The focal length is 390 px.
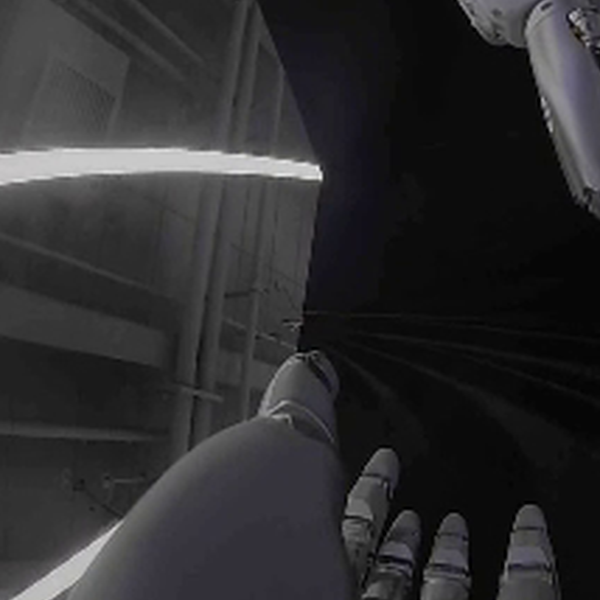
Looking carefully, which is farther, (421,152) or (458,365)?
(421,152)

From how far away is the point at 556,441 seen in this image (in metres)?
0.767

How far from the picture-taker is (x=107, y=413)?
224.2cm

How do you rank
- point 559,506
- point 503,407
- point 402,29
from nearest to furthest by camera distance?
1. point 559,506
2. point 503,407
3. point 402,29

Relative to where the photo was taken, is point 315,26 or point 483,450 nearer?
point 483,450

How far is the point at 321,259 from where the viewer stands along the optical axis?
173.1 cm

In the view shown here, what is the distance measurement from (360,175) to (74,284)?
1741 millimetres

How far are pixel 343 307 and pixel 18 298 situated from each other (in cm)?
171.0

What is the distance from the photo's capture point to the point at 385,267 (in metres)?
1.455

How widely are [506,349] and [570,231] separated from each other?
0.347m

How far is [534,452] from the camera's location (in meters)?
0.785

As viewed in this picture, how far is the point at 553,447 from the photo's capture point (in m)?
0.763

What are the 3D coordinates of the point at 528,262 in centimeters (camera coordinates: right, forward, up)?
(69.4, 105.4, 11.6)

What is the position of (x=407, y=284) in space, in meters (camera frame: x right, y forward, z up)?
(0.389, 1.354, 0.052)

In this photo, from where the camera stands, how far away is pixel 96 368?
221.8 centimetres

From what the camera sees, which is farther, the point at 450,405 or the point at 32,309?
the point at 32,309

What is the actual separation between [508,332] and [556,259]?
0.764 ft

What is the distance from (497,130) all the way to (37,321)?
2234 millimetres

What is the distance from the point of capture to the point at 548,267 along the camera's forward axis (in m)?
1.003

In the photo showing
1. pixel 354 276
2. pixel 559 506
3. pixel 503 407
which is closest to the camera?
pixel 559 506

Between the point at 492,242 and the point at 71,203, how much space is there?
2278 millimetres

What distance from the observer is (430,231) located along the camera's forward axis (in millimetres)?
1346

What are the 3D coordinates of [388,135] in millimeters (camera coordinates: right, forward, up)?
(340, 1426, 513)
